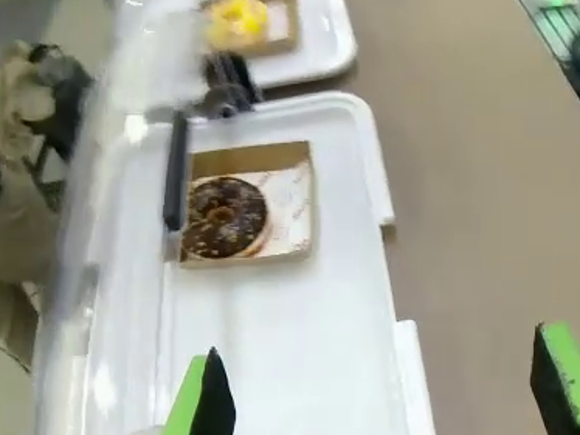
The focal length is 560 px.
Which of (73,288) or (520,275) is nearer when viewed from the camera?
(73,288)

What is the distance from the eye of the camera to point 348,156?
571 mm

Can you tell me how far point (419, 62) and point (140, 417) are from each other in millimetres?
517

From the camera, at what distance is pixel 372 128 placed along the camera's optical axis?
0.568m

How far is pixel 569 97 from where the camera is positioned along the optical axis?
0.580 m

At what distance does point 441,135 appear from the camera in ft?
1.900

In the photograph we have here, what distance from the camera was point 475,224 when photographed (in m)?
0.511

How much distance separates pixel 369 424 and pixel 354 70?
41.6cm

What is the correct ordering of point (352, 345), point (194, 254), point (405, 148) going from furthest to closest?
point (405, 148)
point (194, 254)
point (352, 345)

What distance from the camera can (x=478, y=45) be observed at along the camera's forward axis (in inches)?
25.60

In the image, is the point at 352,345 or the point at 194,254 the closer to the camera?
the point at 352,345

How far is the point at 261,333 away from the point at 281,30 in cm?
41.6

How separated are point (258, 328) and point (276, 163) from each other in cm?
17.7

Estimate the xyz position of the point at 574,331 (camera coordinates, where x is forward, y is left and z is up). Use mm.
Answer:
(434, -242, -101)

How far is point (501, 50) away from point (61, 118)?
1387 millimetres

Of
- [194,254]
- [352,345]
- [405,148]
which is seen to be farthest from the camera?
[405,148]

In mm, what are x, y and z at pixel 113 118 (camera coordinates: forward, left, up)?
(433, 142, 78)

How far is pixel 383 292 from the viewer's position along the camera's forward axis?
47.5 centimetres

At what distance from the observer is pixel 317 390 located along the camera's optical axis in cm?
43.9

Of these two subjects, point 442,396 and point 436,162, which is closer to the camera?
point 442,396

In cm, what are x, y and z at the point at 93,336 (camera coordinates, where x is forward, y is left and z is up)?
(33.6, 12.4, -7.5)

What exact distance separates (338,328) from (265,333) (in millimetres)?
63

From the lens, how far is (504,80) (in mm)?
610
